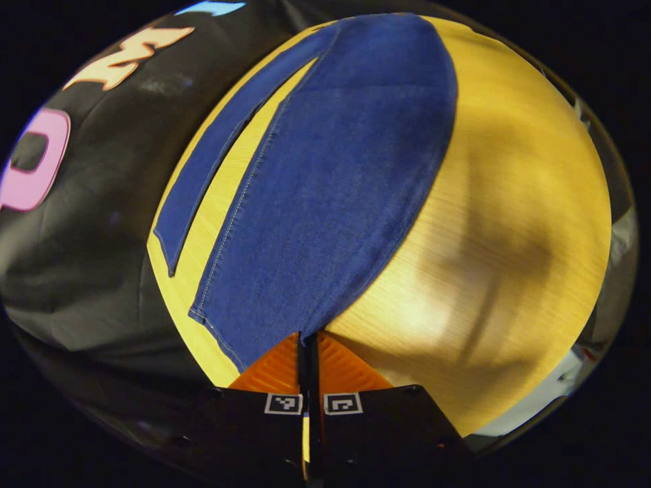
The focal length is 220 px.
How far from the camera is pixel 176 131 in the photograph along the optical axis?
404 mm

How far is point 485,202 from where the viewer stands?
9.5cm

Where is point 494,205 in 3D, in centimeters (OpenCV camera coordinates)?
(9.4, -2.5, 9.2)

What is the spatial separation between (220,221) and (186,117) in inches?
18.27

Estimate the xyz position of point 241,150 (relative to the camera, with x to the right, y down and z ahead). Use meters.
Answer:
(-0.114, -0.149, 0.261)

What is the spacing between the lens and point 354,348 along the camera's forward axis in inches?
4.69

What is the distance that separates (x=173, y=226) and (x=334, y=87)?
37.1 cm

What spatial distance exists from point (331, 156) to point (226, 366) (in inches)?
10.05

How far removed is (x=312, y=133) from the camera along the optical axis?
17.1 cm

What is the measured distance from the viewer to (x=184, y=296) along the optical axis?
10.39 inches

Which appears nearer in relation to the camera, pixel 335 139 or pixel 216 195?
pixel 335 139

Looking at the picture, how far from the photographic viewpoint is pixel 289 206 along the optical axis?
0.167 m

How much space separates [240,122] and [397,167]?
0.978 feet

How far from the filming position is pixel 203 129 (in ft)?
1.430

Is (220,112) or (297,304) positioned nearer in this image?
(297,304)

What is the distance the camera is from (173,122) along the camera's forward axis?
1.236ft

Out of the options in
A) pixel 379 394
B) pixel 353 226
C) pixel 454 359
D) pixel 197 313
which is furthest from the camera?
pixel 197 313

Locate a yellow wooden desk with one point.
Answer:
(509,203)
